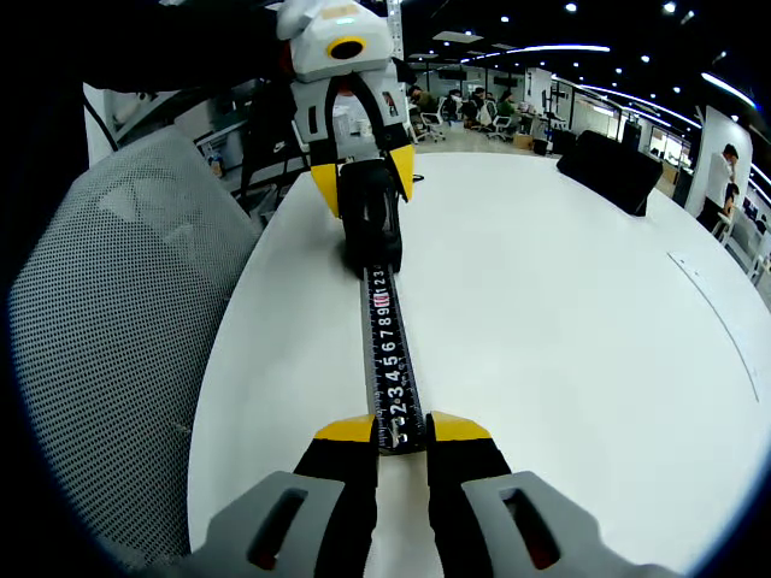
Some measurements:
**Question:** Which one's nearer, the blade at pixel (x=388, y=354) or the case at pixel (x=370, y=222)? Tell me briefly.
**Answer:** the blade

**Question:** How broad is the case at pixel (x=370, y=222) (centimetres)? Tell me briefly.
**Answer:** Just about 4.5 cm.

